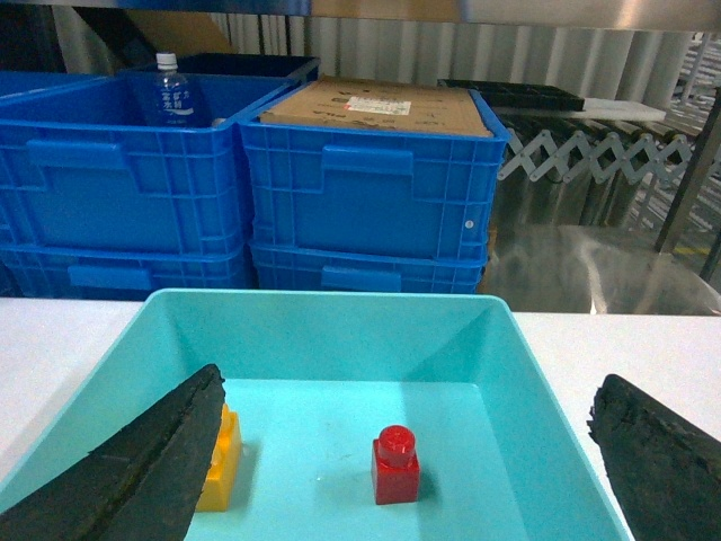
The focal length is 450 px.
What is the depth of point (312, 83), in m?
0.774
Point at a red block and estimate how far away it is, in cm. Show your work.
Pixel: (397, 468)
Opposite edges: (395, 425), (395, 503)
Apparent size = 503 - 425 = 78 px
Real size ~ 5.9 cm
Distance from the camera = focal length * real size / apparent size = 450 * 5.9 / 78 = 34.0 cm
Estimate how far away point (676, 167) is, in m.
1.426
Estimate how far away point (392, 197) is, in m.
0.543
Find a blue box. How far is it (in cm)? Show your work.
Pixel: (374, 192)
Opposite edges: (254, 200), (496, 174)
Apparent size = sqrt((496 - 254)**2 + (200 - 174)**2) = 243 px
Real size ~ 29.2 cm
Distance from the camera = focal length * real size / apparent size = 450 * 29.2 / 243 = 54.1 cm
